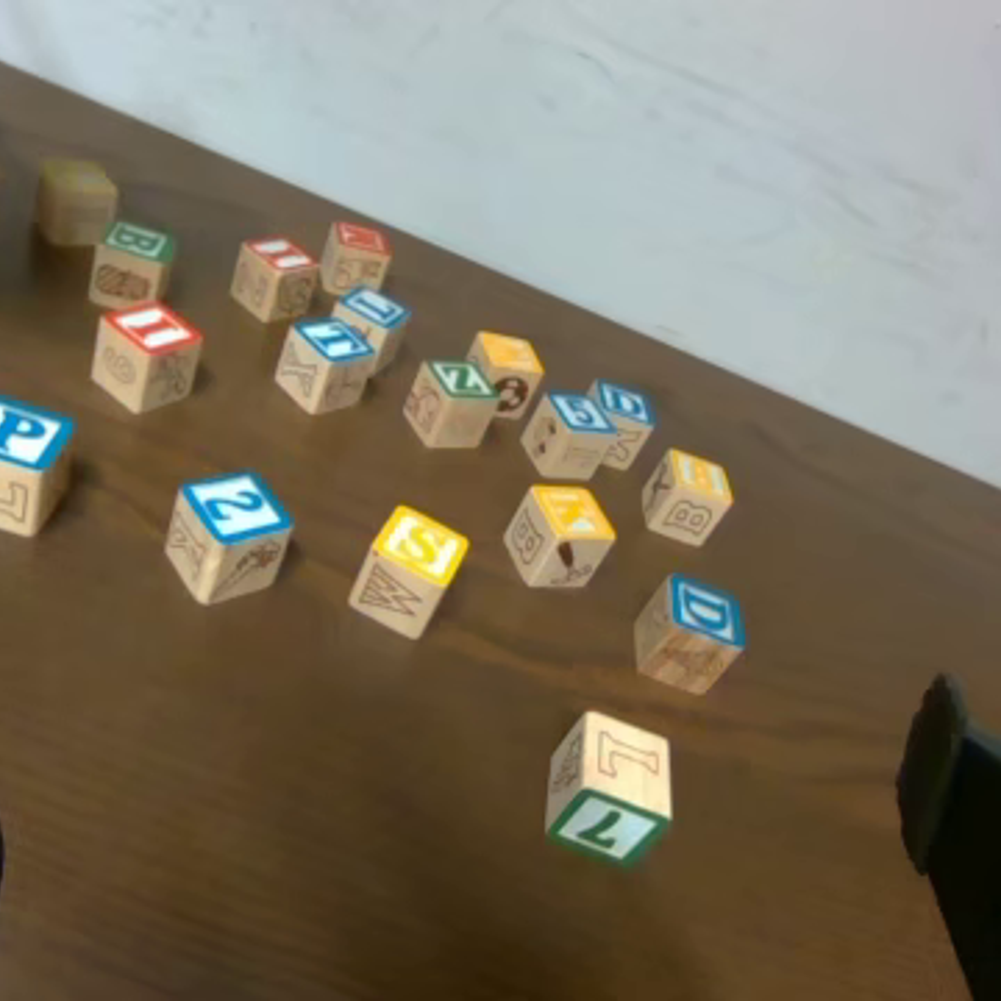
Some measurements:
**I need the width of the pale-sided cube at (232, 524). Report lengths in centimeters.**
around 4.3 centimeters

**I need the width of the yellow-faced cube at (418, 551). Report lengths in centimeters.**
around 2.8 centimeters

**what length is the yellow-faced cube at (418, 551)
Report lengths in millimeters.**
around 41 millimeters

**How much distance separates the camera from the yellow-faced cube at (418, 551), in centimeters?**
around 31.9 centimeters

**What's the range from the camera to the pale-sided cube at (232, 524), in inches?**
around 11.7 inches

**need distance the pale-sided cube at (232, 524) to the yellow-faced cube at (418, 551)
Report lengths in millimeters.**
around 65 millimeters

